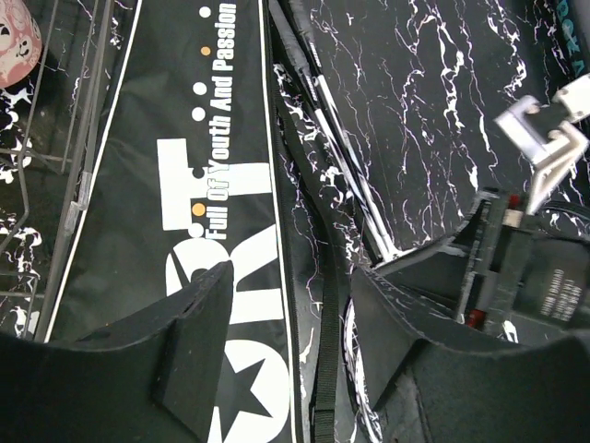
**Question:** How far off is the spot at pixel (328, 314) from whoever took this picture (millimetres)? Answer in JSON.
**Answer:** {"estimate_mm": 360}

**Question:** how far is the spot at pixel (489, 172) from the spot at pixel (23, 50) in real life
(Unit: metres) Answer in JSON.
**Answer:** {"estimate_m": 0.495}

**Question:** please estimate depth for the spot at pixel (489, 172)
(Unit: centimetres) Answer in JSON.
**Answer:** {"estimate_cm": 45.4}

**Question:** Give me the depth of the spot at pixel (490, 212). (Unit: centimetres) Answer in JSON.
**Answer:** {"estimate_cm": 20.8}

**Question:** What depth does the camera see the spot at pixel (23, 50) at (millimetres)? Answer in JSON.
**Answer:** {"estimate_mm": 274}

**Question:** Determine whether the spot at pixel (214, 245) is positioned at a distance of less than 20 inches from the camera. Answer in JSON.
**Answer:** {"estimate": true}

